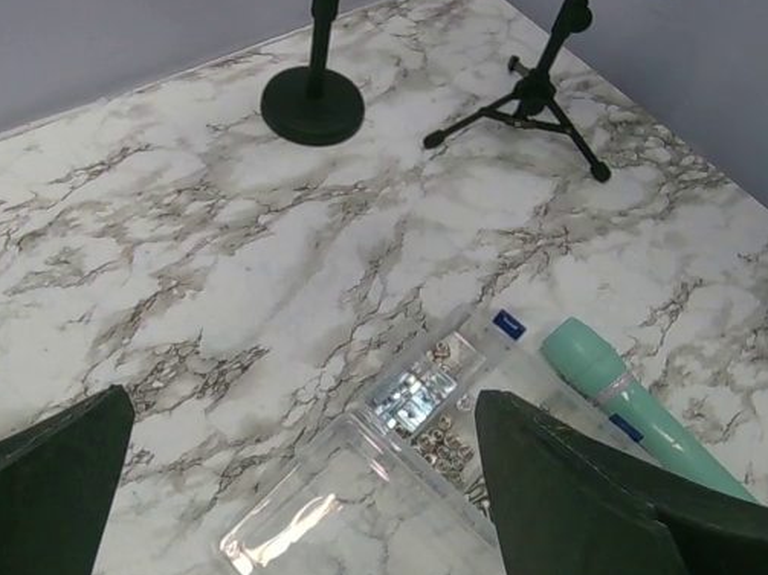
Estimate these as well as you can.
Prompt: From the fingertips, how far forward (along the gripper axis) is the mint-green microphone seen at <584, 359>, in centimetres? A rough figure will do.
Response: 21 cm

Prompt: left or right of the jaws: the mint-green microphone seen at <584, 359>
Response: Right

